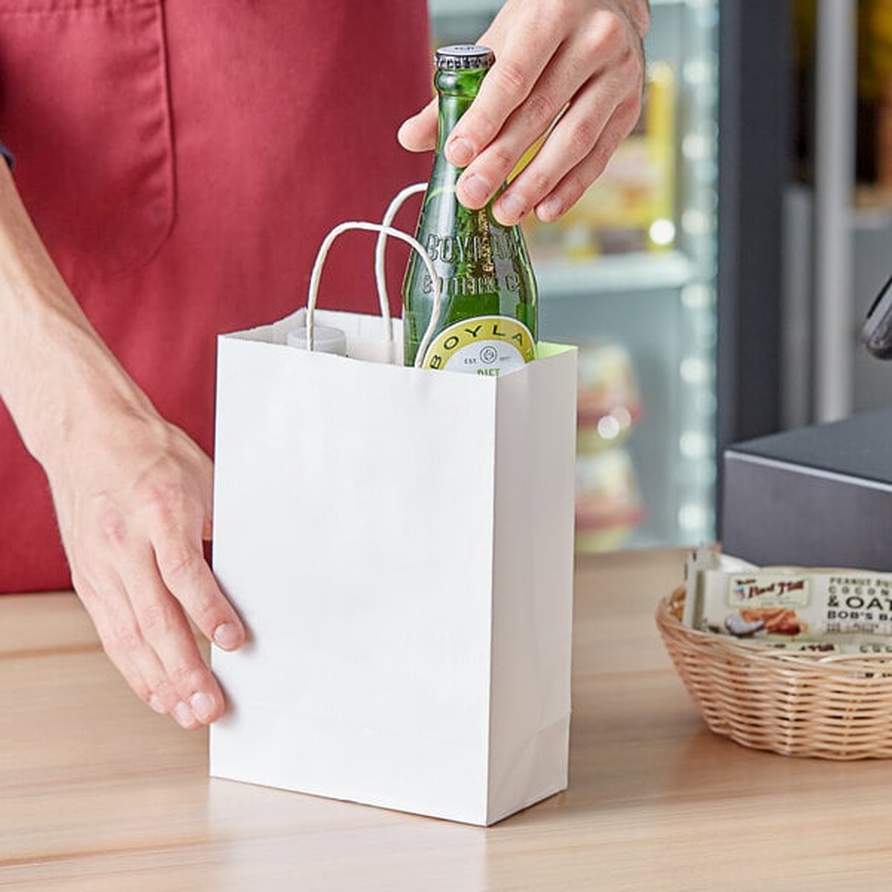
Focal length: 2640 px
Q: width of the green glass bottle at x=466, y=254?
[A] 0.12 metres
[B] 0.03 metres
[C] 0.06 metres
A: C
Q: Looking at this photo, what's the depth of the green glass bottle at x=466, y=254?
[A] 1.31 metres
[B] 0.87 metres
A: A
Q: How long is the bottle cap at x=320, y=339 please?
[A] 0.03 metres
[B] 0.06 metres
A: A
